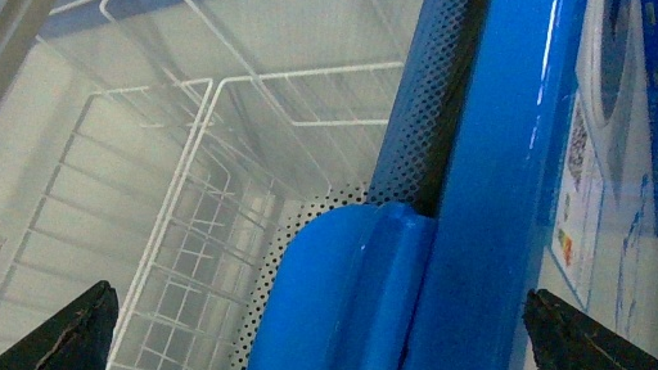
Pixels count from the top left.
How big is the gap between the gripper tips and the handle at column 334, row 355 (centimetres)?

3 cm, roughly.

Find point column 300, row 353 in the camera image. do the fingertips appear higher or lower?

In the camera image, the fingertips appear higher than point column 300, row 353.

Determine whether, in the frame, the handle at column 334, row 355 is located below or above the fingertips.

In the frame, the handle at column 334, row 355 is below the fingertips.

